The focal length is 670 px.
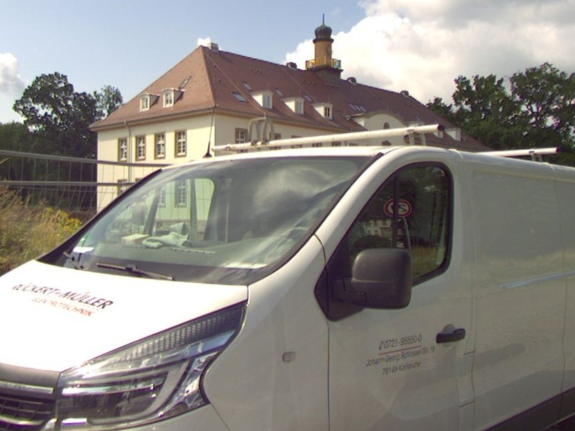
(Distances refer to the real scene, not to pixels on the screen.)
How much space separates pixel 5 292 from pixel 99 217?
37.1 inches

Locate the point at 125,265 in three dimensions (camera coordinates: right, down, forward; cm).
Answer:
(-76, 23, 308)

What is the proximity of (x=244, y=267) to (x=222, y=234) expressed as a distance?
6.22ft

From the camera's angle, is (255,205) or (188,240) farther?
(255,205)

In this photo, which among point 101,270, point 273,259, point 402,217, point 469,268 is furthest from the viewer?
point 402,217

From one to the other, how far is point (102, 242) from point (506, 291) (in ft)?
7.40

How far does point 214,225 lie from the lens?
185 inches

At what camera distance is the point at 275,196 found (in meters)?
5.22

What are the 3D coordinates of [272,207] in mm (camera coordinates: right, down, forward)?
(-113, -48, 4520)

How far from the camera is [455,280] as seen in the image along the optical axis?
3465 mm

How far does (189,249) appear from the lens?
3.19 m

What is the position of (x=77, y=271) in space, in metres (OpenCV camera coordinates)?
(-1.06, 0.27, 3.26)

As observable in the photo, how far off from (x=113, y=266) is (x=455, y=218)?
172cm

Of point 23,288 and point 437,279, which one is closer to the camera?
point 23,288

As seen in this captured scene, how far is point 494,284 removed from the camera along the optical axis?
12.3ft

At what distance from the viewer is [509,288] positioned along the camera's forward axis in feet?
12.8

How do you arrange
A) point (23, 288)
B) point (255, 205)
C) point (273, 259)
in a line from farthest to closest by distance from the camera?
point (255, 205)
point (23, 288)
point (273, 259)

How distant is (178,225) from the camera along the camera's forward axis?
3431 mm

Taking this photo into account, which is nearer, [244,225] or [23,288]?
[23,288]

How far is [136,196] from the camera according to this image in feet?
13.1

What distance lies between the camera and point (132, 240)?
348cm

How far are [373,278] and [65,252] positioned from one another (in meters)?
1.74

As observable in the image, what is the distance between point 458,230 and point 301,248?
45.7 inches
